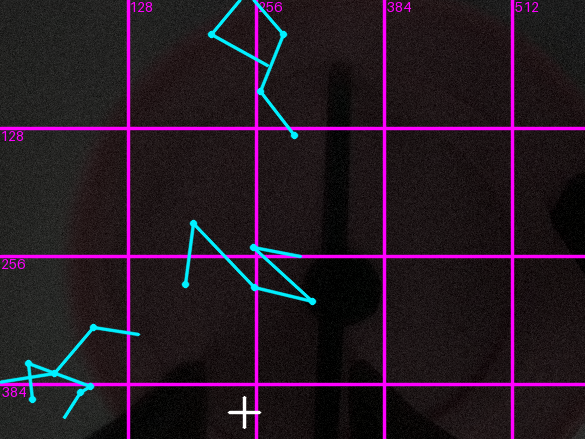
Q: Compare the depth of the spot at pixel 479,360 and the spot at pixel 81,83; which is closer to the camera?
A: The spot at pixel 479,360.
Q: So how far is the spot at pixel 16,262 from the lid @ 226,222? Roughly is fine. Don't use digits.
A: Four inches.
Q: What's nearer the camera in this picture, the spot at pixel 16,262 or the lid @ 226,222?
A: The lid @ 226,222.
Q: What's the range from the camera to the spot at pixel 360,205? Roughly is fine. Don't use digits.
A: Six inches.
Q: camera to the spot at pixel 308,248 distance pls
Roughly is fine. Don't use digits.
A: Six inches.
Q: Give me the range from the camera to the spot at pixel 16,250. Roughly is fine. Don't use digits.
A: Nine inches.
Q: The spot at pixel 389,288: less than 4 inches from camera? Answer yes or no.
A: No.
